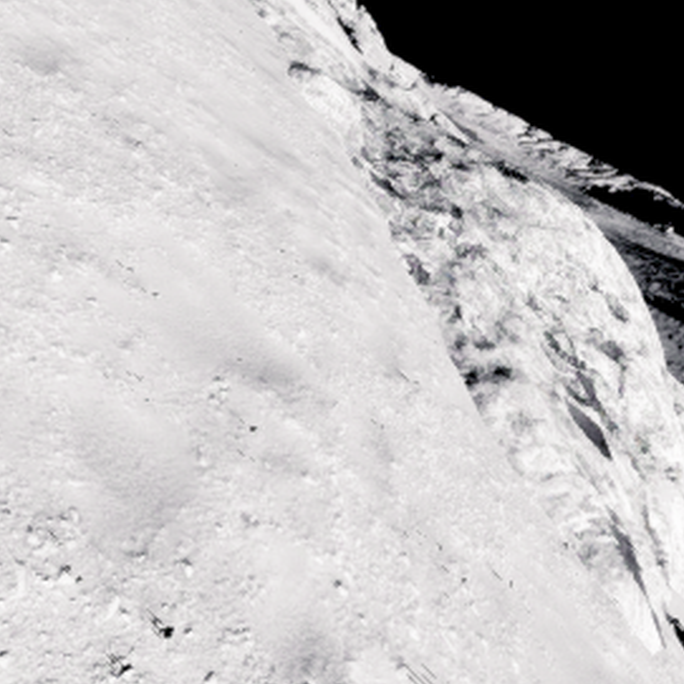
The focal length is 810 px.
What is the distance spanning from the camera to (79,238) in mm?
5449

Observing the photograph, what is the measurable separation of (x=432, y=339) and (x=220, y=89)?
3.94m

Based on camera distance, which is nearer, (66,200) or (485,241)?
(66,200)

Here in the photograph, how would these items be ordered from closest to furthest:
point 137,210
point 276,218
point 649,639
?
1. point 137,210
2. point 276,218
3. point 649,639

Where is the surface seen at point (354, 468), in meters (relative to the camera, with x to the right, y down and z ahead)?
(0.08, 0.87, 6.29)

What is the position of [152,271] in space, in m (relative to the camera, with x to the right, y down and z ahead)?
(-1.39, -0.54, 5.85)

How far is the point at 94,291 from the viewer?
206 inches

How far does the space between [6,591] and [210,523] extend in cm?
132

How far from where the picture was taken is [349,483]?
6102 millimetres

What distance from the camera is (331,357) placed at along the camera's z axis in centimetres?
708

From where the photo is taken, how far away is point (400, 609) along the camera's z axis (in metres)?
5.71

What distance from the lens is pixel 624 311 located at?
1449 cm

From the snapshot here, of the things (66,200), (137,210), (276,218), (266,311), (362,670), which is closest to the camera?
(362,670)

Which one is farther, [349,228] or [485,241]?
[485,241]

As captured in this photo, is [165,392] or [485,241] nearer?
[165,392]

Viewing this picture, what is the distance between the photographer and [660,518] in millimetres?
12157

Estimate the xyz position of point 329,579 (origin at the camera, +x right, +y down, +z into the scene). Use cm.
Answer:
(-9, 136, 525)

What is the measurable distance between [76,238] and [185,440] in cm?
160

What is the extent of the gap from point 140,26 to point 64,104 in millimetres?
2989

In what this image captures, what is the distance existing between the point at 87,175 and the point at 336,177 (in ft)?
16.5

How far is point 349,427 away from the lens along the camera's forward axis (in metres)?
6.59

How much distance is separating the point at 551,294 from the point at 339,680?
9054 mm

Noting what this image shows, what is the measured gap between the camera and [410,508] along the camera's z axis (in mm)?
6635
